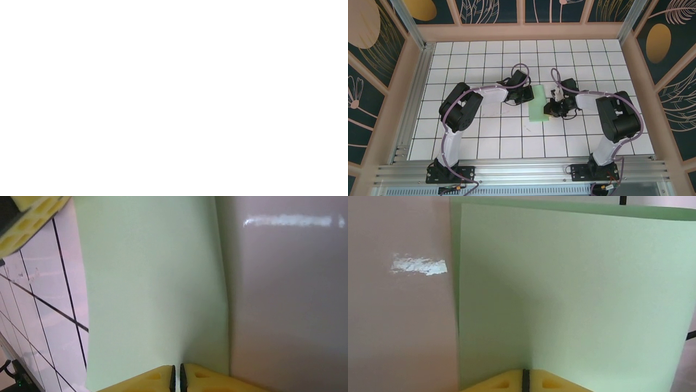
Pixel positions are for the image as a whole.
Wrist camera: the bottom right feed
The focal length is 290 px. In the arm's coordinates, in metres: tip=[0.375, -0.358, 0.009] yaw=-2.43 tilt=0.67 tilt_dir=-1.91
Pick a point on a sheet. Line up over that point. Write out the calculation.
Sheet: pixel (581, 299)
Going straight down, the gripper lands at: (522, 381)
Error right in the picture ≈ 0.019 m
Error up in the picture ≈ 0.026 m
Picture right, in the arm's axes = (cos(yaw), sin(yaw)) = (cos(-2.43), sin(-2.43)) = (-0.757, -0.653)
Picture up, in the arm's axes = (-sin(yaw), cos(yaw)) = (0.653, -0.757)
Move = error right * picture right + error up * picture up = 0.019 * (-0.757, -0.653) + 0.026 * (0.653, -0.757) = (0.003, -0.032) m
Target = tip + move = (0.375, -0.358) + (0.003, -0.032) = (0.378, -0.390) m
Distance to move = sqrt(0.003^2 + (-0.032)^2) = 0.032 m
Already lined up (within 0.02 m)? 0.032 >= 0.02, so no
